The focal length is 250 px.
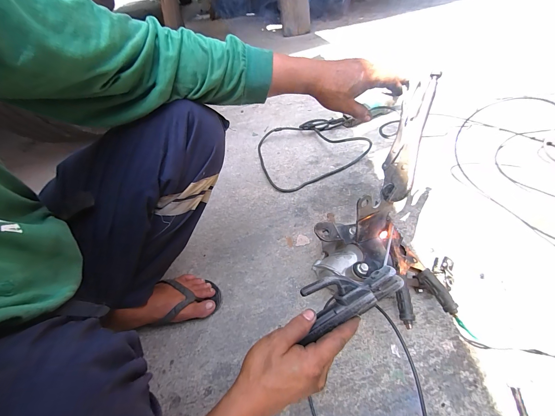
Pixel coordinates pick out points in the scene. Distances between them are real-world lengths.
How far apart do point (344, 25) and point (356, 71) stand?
2458mm

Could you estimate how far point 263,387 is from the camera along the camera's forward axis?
0.254 meters

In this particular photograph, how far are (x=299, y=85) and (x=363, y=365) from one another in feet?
1.558

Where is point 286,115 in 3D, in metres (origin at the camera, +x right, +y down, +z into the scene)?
(0.040, -0.425, 1.133)

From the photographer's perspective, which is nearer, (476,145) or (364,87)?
(364,87)

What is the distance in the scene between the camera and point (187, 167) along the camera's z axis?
1.133 feet

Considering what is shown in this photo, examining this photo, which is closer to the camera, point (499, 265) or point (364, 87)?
point (364, 87)

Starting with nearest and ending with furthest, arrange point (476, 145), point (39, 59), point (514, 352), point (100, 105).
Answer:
point (39, 59) → point (100, 105) → point (514, 352) → point (476, 145)

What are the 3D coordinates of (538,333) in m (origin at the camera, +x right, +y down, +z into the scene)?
(0.467, 0.224, 0.444)

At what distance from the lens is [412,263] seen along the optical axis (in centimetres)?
44.3

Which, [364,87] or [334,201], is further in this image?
[334,201]

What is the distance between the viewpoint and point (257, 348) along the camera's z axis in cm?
27.9

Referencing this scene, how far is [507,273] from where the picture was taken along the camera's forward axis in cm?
51.9

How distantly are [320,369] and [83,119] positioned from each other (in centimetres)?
39.5

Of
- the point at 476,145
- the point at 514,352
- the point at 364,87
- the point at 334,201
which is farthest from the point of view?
the point at 476,145

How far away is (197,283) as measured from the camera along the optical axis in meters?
0.548

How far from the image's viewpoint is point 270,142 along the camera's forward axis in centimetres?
97.4

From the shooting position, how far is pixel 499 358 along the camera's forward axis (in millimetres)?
419

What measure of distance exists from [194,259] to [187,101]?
40.7 cm

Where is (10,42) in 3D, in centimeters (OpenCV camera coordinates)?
(-20.7, -12.8, 19.1)

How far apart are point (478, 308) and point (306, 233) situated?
374mm

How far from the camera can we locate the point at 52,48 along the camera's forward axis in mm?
210

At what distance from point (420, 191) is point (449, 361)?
1.412ft
